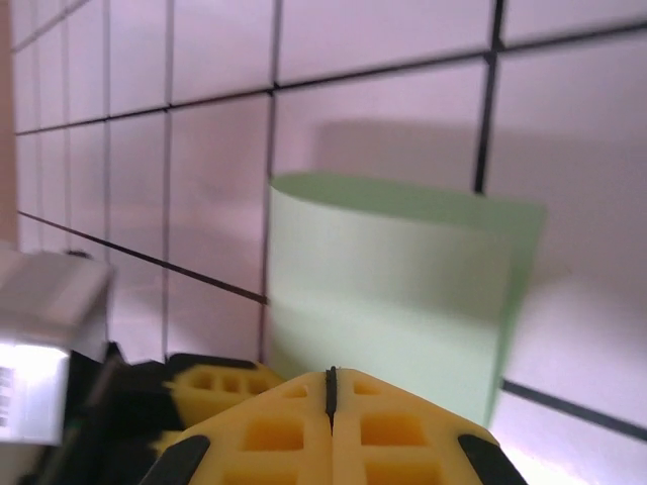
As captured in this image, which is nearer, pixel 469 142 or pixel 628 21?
pixel 628 21

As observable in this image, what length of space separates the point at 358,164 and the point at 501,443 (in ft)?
0.351

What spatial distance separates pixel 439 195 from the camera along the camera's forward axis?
13.3 centimetres

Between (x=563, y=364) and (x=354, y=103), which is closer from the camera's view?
(x=563, y=364)

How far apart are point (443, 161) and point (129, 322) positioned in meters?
0.273

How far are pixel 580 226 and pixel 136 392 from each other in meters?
0.161

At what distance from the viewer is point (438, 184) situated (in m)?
0.133

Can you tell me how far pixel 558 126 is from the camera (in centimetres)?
10.9

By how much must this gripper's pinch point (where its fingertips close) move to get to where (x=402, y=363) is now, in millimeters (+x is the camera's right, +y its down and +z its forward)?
(27, 8, 52)

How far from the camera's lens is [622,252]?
101 millimetres

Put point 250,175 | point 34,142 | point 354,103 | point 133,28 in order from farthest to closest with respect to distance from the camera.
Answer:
point 34,142, point 133,28, point 250,175, point 354,103

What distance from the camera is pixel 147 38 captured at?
0.863ft

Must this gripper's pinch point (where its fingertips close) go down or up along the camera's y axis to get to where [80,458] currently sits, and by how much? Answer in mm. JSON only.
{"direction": "down", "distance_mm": 34}

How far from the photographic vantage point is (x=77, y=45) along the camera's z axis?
34.9 cm

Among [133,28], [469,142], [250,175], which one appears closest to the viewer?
[469,142]

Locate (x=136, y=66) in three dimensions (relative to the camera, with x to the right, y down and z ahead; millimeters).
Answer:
(-130, -126, 275)

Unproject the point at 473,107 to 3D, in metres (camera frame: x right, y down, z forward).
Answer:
(0.047, -0.043, 0.124)

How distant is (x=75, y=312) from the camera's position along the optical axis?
0.104 metres

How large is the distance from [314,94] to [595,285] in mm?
123

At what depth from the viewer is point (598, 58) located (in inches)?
4.00

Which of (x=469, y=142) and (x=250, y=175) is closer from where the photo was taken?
(x=469, y=142)

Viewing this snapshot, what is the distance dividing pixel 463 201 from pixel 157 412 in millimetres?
137

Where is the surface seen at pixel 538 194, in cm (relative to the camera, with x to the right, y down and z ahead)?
(6.1, -1.5, 11.3)

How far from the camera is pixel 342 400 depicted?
2.94 inches

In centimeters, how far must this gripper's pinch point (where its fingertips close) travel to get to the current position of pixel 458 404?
6.1

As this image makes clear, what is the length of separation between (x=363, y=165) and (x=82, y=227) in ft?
1.049

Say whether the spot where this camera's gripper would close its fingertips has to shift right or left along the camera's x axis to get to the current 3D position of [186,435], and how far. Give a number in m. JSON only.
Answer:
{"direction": "left", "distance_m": 0.024}
